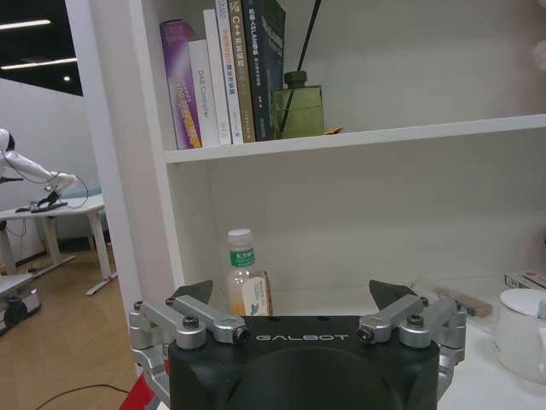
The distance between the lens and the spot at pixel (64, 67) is 450.3 centimeters.
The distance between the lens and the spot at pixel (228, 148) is 50.4 centimeters.
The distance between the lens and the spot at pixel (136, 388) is 77.7 centimeters.
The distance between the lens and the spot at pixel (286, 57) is 70.0 centimeters.
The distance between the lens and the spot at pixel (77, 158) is 472.4 centimeters.
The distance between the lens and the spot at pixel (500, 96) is 68.6 centimeters.
